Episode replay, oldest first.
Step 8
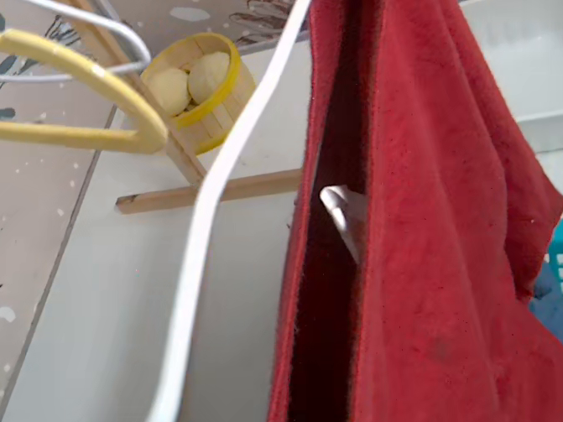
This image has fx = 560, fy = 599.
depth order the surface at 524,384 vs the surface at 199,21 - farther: The surface at 199,21.
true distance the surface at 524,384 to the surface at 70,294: 54.4 centimetres.
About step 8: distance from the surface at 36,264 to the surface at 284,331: 72.5 centimetres.
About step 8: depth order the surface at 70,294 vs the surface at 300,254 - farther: The surface at 70,294.
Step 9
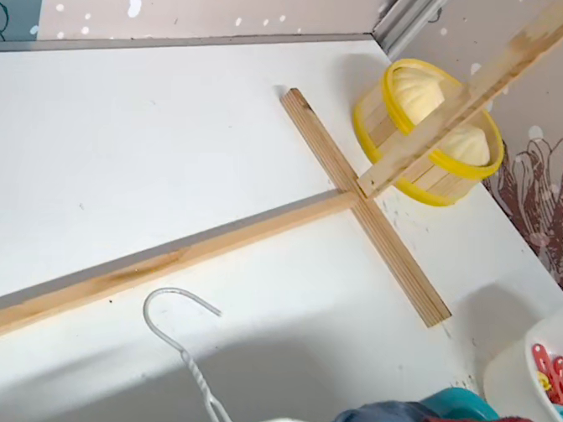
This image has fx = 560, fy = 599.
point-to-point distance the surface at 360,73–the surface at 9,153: 51.4 centimetres.
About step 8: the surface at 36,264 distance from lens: 76.8 centimetres.
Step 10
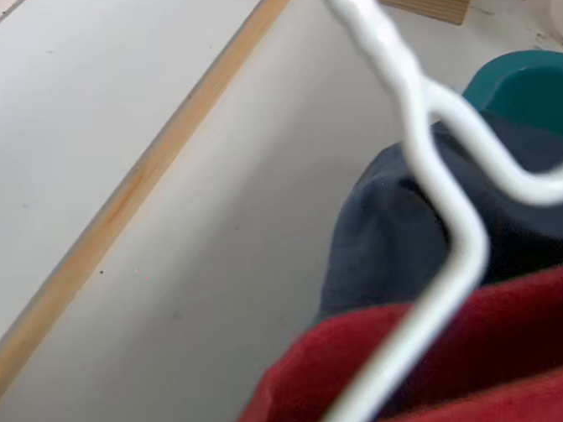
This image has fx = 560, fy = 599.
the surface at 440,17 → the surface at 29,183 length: 33.9 centimetres.
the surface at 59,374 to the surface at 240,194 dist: 15.7 centimetres.
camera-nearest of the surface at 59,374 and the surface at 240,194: The surface at 59,374.
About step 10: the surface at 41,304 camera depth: 33.8 centimetres.
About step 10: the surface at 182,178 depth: 39.5 centimetres.
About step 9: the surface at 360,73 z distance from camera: 81.1 centimetres.
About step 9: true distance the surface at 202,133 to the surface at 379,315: 23.4 centimetres.
